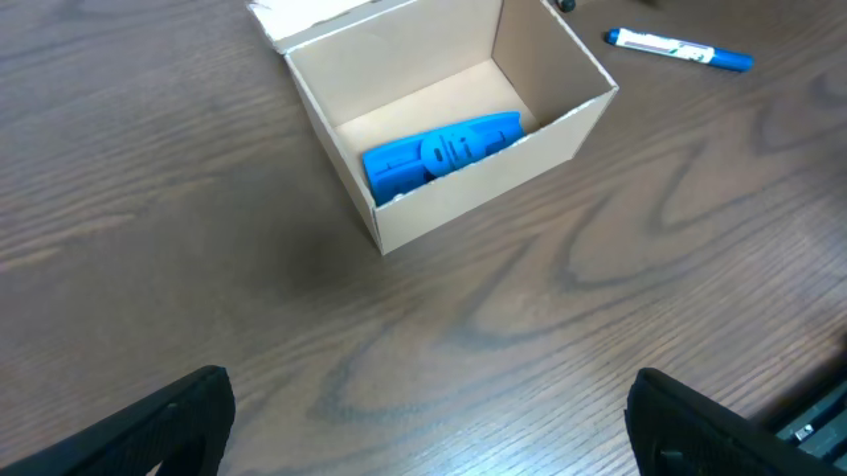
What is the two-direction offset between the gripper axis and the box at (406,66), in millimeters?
To line the gripper up with the box at (406,66) in its own frame, it should move 17 millimeters left and 43 millimeters up.
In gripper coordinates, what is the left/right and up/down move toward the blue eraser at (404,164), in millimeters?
It's 19 millimeters left and 28 millimeters down in the gripper's frame.
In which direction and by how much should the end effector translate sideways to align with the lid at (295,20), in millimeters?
About 126 millimeters left.
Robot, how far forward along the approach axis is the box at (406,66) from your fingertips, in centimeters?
About 33 centimeters along the axis.
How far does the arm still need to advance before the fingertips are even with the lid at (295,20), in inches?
15 inches or so.
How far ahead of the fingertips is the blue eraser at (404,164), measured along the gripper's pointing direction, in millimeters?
About 271 millimeters along the axis.
